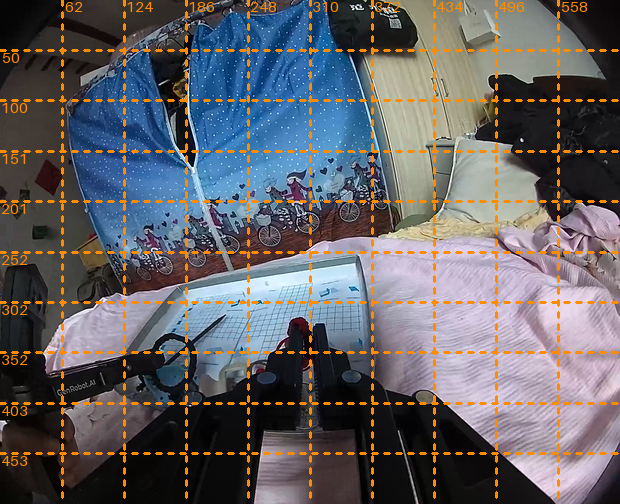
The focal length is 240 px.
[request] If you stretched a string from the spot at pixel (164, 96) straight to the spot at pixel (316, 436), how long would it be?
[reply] 129.2 cm
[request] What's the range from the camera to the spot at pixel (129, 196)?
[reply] 87.2 cm
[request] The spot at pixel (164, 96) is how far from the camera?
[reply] 74.0 cm
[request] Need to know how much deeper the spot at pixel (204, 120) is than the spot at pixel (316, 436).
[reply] 63.7 cm
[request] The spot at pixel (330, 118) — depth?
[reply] 79.8 cm
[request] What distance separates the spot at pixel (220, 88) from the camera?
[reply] 72.6 cm
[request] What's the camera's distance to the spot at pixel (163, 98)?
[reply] 73.9 cm
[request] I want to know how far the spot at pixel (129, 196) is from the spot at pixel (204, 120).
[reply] 50.9 cm
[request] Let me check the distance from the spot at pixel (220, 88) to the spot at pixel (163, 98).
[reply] 31.2 cm
